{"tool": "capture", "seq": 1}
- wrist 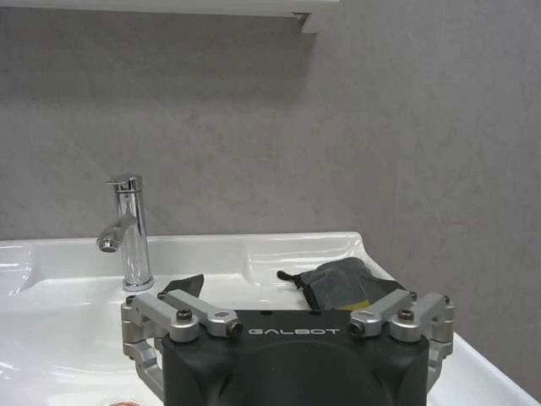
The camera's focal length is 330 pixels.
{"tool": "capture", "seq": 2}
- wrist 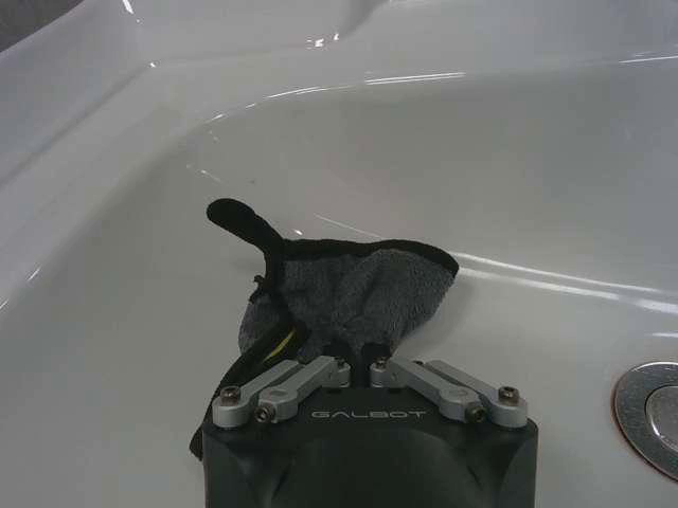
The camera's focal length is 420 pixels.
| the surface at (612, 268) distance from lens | 24.3 cm. |
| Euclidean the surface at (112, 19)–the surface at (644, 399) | 44.1 cm. |
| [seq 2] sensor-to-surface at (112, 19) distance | 32.1 cm. |
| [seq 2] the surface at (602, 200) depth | 22.8 cm. |
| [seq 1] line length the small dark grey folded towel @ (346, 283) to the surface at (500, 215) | 44.2 cm. |
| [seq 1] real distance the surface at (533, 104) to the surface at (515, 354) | 54.6 cm. |
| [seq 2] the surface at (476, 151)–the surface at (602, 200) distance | 7.4 cm. |
